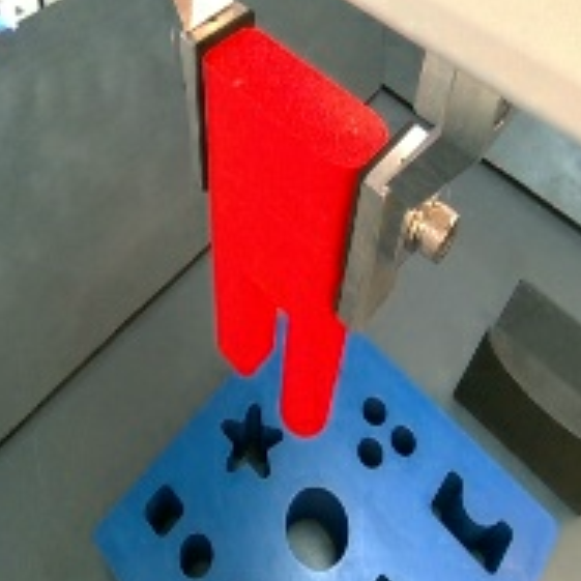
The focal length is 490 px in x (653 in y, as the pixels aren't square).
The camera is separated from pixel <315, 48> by 572 mm.
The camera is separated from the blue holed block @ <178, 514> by 347 mm.
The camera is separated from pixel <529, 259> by 527 mm.
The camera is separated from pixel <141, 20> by 443 mm.
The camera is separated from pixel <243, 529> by 320 mm.
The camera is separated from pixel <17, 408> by 385 mm.
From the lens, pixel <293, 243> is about 134 mm away.
